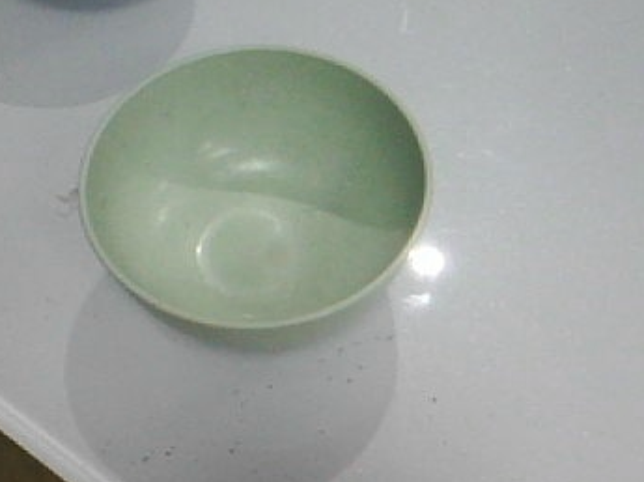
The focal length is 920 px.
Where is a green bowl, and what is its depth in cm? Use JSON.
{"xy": [256, 184], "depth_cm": 40.2}
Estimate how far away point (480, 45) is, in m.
0.46
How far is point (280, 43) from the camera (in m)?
0.46
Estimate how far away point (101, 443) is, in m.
0.36
